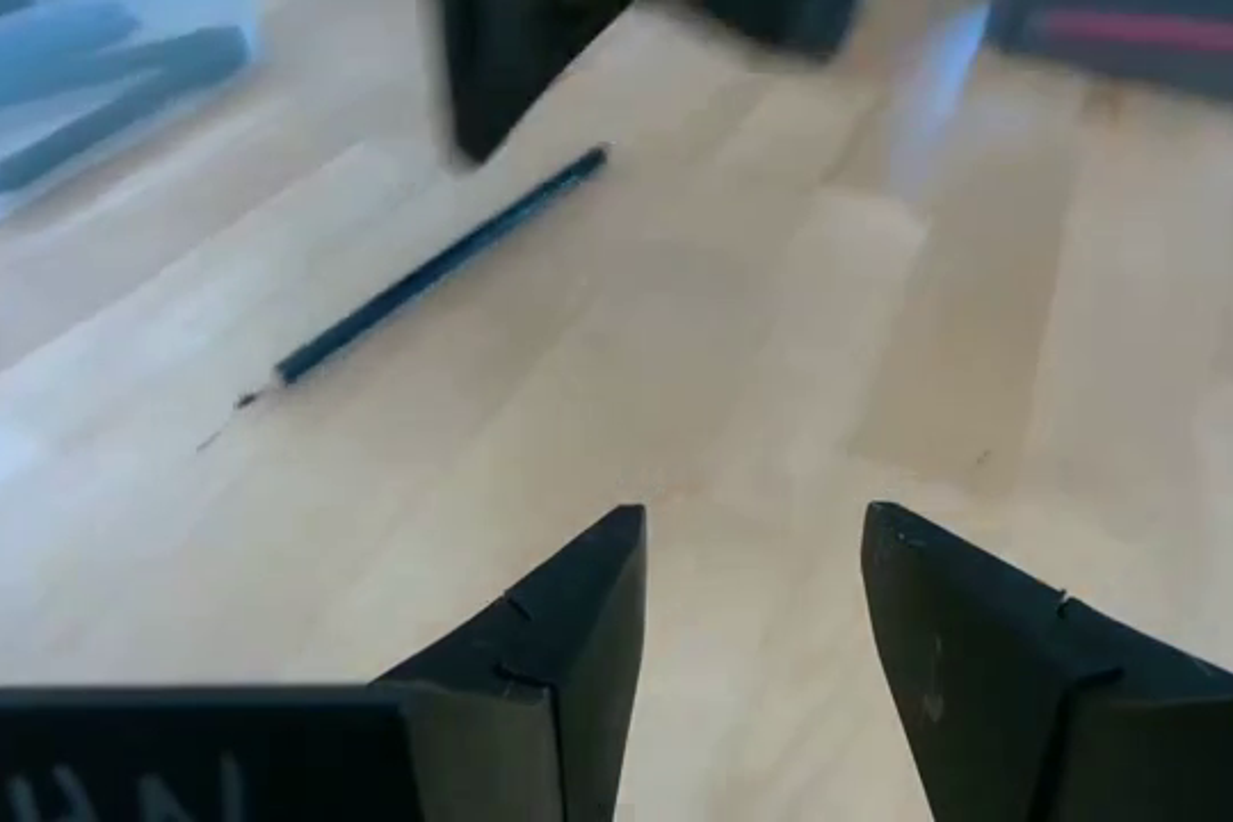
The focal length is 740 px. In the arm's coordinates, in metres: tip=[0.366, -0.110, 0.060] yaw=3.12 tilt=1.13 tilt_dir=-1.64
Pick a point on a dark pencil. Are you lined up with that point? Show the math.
Dark pencil: pixel (576, 172)
Spot straight below the gripper: (695, 728)
Error right in the image ≈ -0.047 m
Error up in the image ≈ 0.217 m
Image right, in the arm's axes = (cos(yaw), sin(yaw)) = (cos(3.12), sin(3.12)) = (-1.000, 0.022)
Image up, in the arm's axes = (-sin(yaw), cos(yaw)) = (-0.022, -1.000)
Move = error right * image right + error up * image up = -0.047 * (-1.000, 0.022) + 0.217 * (-0.022, -1.000) = (0.042, -0.218) m
Goal = tip + move = (0.366, -0.110) + (0.042, -0.218) = (0.408, -0.328) m
Distance to move = sqrt(0.042^2 + (-0.218)^2) = 0.222 m
Lined up (within 0.02 m)? 0.222 >= 0.02, so no
